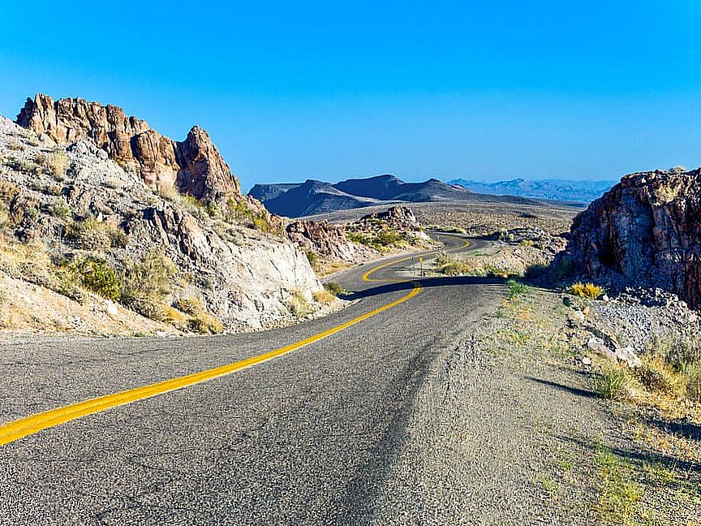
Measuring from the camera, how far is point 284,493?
119 inches

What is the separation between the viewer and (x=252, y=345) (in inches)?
333

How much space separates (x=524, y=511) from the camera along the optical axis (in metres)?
3.08

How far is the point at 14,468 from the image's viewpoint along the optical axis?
298 centimetres

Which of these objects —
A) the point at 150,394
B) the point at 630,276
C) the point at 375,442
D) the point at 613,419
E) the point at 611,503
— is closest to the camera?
the point at 611,503

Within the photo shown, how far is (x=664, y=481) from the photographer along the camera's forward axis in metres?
4.05

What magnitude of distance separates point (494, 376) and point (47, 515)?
566 centimetres

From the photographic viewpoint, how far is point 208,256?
1300 cm

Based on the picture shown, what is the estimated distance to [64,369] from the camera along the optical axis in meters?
5.37

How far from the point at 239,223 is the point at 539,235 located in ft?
146

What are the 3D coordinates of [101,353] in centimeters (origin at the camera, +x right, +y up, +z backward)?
(-322, -117, -645)

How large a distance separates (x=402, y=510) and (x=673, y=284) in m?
14.4

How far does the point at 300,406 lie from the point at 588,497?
100 inches

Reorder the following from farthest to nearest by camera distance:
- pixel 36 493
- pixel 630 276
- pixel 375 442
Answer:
pixel 630 276 → pixel 375 442 → pixel 36 493

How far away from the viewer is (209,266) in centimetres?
1282

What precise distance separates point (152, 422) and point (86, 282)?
7155 millimetres

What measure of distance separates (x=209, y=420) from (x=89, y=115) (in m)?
29.3

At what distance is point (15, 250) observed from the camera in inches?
401

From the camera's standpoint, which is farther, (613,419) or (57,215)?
(57,215)

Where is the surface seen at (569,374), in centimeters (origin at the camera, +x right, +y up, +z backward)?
(335, -171, -785)

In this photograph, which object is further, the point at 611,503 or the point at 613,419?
the point at 613,419

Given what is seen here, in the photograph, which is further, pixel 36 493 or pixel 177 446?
pixel 177 446

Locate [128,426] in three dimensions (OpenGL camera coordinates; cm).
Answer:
(-173, -127, -389)
